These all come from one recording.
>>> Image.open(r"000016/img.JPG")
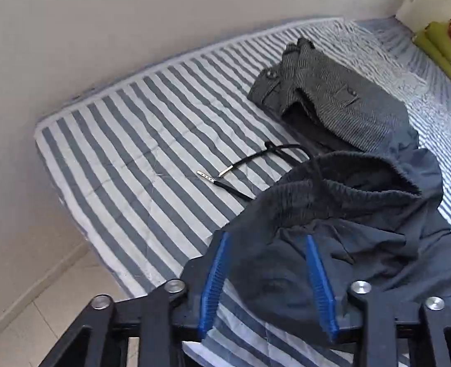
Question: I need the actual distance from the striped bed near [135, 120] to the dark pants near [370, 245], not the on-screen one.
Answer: Around 309 mm.

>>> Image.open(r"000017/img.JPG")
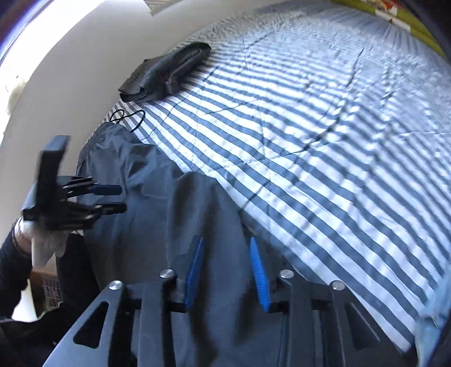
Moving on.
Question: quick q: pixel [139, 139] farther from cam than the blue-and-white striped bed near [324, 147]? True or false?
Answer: True

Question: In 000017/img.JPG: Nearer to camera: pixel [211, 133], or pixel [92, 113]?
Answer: Pixel [211, 133], by the look of it.

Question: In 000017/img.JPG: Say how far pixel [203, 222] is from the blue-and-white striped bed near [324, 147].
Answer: About 153 mm apart.

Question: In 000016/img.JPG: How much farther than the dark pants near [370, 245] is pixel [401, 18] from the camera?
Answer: Approximately 1000 mm.

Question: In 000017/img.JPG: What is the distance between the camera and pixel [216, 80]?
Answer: Its depth is about 287 mm.

